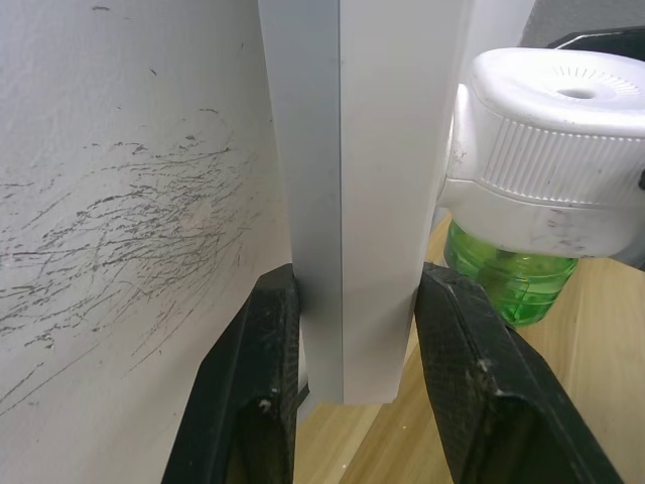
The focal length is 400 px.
(1) Camera-to-point at <161, 180> range in centimetres?
Solution: approximately 10.7cm
(2) Estimate the camera's range to the point at <455, 355>. Give it in centimetres.
Solution: approximately 6.5cm
(3) What's the distance from my viewpoint to the point at <161, 20> in centimetres?
Solution: approximately 8.9cm
(4) In terms of distance to the camera, which is greater: the point at <20, 318> or the point at <178, 330>?
Solution: the point at <178, 330>
(5) camera to the point at <124, 357> distance pls
Give it in centimetres.
Solution: approximately 12.1cm
(6) How far does the camera sit from the point at <274, 278> in centimetres?
Solution: approximately 8.8cm
(7) What is the distance between the point at <178, 330> and the point at <124, 357>, measured point to point in centimetres?
Solution: approximately 2.4cm
